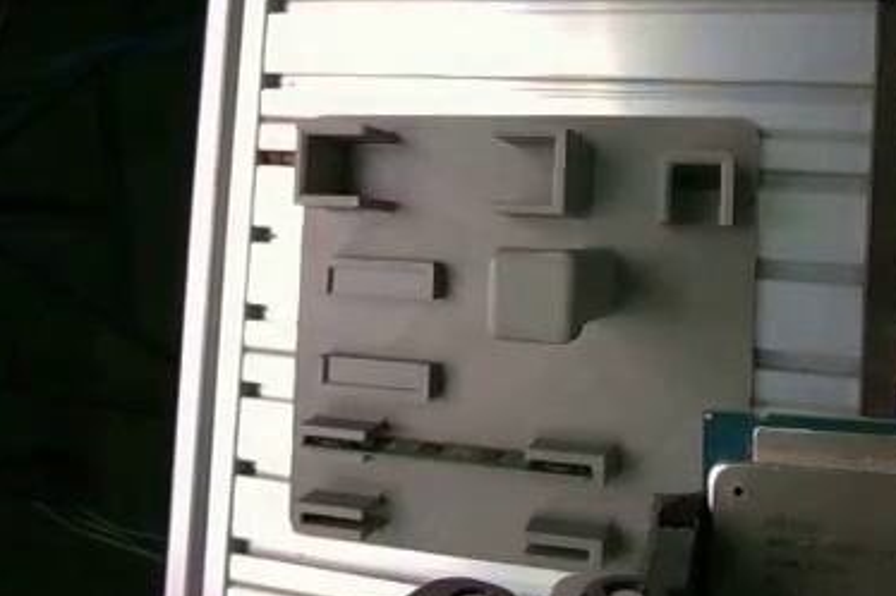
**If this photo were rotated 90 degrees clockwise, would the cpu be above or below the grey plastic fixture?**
Below.

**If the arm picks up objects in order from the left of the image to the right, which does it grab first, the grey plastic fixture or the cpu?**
The grey plastic fixture.

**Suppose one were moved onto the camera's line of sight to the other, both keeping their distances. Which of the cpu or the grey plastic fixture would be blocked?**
The grey plastic fixture.

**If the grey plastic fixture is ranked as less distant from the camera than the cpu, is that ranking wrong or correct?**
Wrong.

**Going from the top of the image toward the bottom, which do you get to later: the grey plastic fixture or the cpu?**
The cpu.

